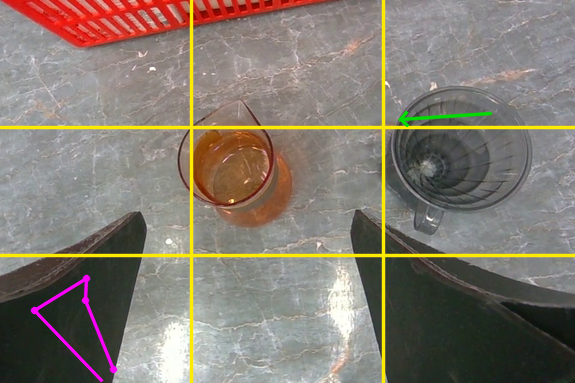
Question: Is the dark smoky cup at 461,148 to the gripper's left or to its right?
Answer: right

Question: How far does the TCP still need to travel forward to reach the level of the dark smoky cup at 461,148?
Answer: around 15.5 centimetres

